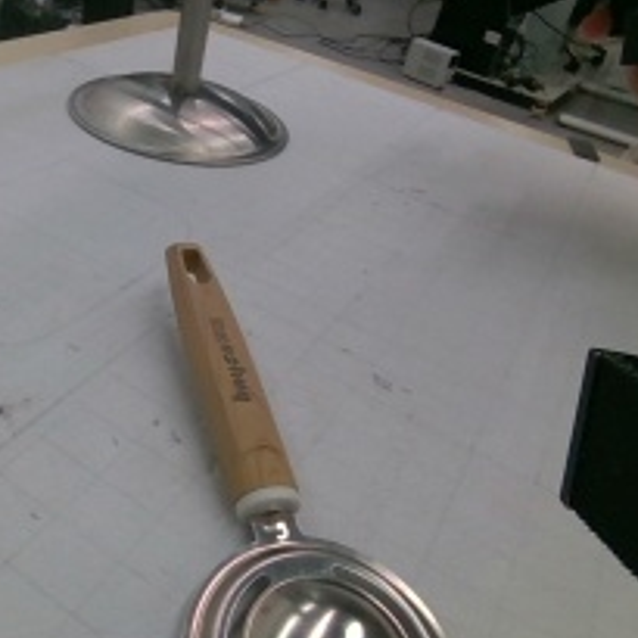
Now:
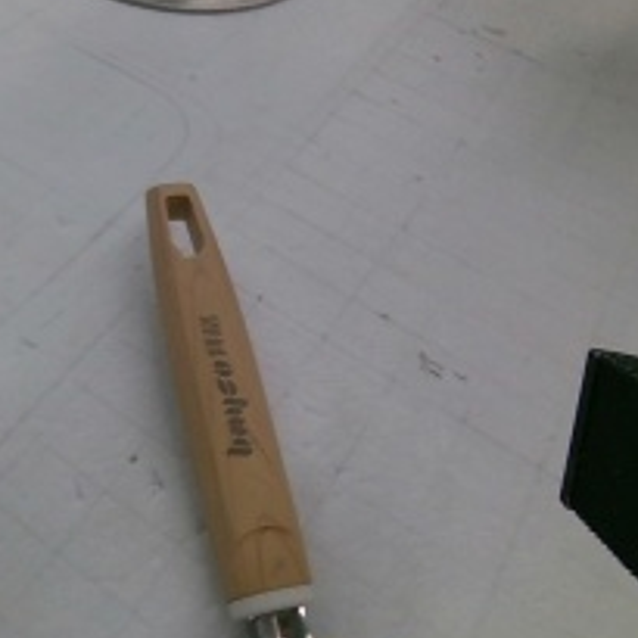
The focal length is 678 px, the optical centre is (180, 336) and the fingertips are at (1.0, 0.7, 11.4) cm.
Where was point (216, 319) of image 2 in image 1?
[221, 320]
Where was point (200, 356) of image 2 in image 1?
[210, 341]
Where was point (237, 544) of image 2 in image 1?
[242, 458]
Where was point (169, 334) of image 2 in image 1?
[186, 333]
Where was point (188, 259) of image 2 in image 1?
[199, 286]
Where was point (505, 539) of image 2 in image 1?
[447, 492]
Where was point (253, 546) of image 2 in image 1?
[254, 459]
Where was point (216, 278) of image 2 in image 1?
[219, 298]
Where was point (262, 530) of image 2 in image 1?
[260, 448]
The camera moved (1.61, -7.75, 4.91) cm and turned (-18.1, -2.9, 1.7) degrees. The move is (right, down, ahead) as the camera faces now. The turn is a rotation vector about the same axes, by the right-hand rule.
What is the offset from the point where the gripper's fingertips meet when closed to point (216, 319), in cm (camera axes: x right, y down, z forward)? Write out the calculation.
Match in image 1: (221, 320)
Lens distortion: small
Without the rotation = (221, 320) rotated by (18.1, 2.9, -1.7) degrees = (256, 94)
Disparity in y = 94 - 319 = -225 px
Pixels from centre = 94 - 336 = -242 px
Depth = (focal length * move down - pixels from centre * move ahead) / disparity = (678 * (-7.75) - (-242) * 4.91) / (-225) = (-5254.5 - (-1188.22)) / (-225) = -4066.28 / (-225) = 18.1 cm
Right of the camera = (x - centre x) * depth / focal length = (216 - 180) * 18.1 / 678 = 1.0 cm
Down from the camera = (y - centre y) * depth / focal length = (319 - 336) * 18.1 / 678 = -0.5 cm
Offset = (right, down, depth) - fingertips = (1.0, -0.5, 18.1) - (1.0, 0.7, 11.4) = (0.0, -1.2, 6.7) cm
Is that point where the fingertips would close? no
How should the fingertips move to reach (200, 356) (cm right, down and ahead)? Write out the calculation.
Match in image 1: (210, 341)
Lens distortion: small
Without the rotation = (210, 341) rotated by (18.1, 2.9, -1.7) degrees = (244, 118)
Disparity in y = 118 - 356 = -238 px
Pixels from centre = 118 - 336 = -218 px
Depth = (focal length * move down - pixels from centre * move ahead) / disparity = (678 * (-7.75) - (-218) * 4.91) / (-238) = (-5254.5 - (-1070.38)) / (-238) = -4184.12 / (-238) = 17.6 cm
Right of the camera = (x - centre x) * depth / focal length = (200 - 180) * 17.6 / 678 = 0.5 cm
Down from the camera = (y - centre y) * depth / focal length = (356 - 336) * 17.6 / 678 = 0.5 cm
Offset = (right, down, depth) - fingertips = (0.5, 0.5, 17.6) - (1.0, 0.7, 11.4) = (-0.5, -0.2, 6.2) cm
Is that point where the fingertips would close? no
